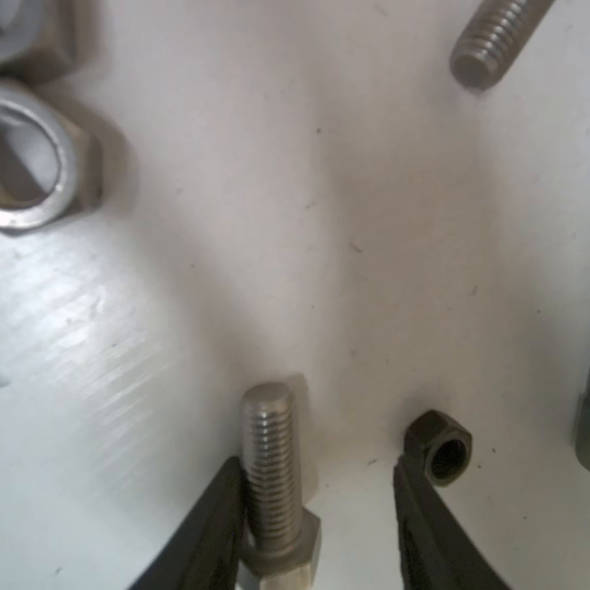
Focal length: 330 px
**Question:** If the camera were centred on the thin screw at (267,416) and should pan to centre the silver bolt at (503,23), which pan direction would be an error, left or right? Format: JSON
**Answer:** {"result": "left"}

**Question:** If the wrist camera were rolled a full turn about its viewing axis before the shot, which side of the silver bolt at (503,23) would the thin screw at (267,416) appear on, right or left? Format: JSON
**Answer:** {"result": "left"}

